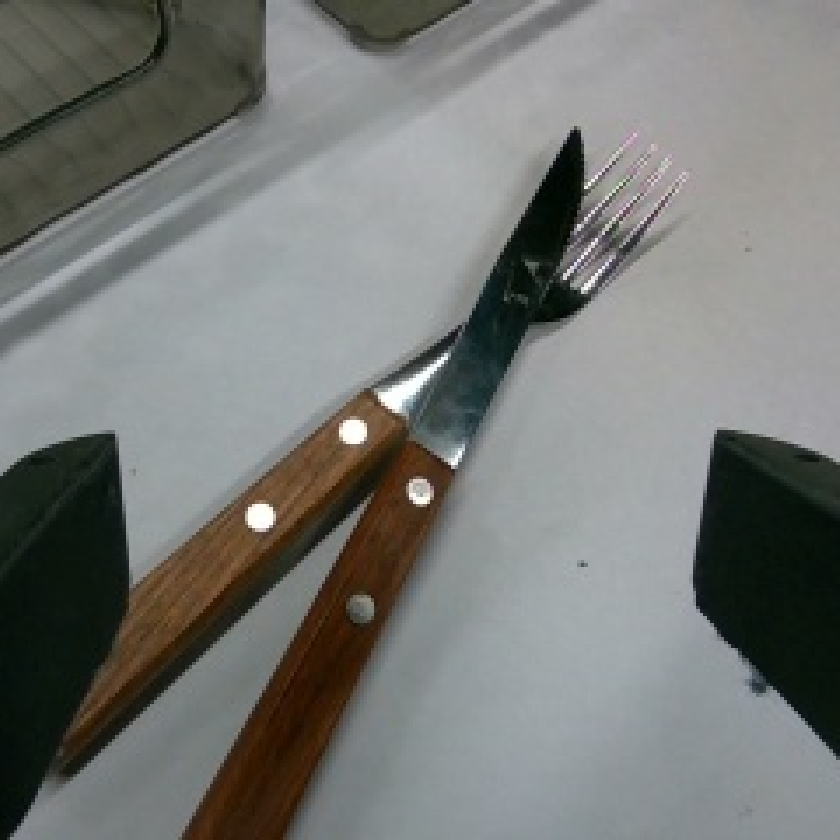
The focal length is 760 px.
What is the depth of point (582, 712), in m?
0.153
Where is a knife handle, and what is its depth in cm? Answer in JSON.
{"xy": [274, 768], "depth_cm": 13.6}
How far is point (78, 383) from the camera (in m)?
0.176
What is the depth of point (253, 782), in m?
0.134
